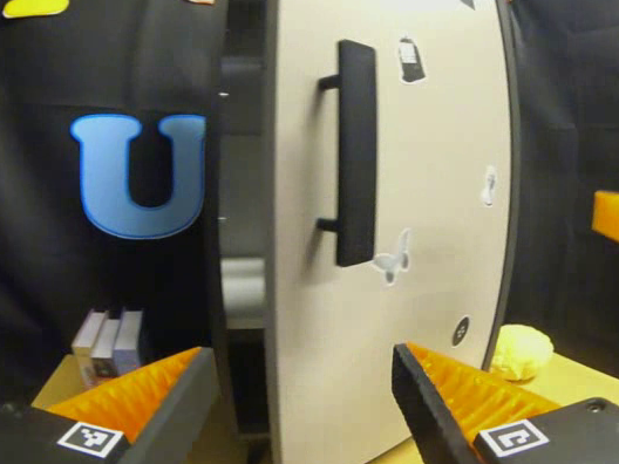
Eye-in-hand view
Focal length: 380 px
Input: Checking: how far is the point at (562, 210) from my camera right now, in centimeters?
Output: 109
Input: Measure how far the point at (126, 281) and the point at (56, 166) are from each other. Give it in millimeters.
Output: 320
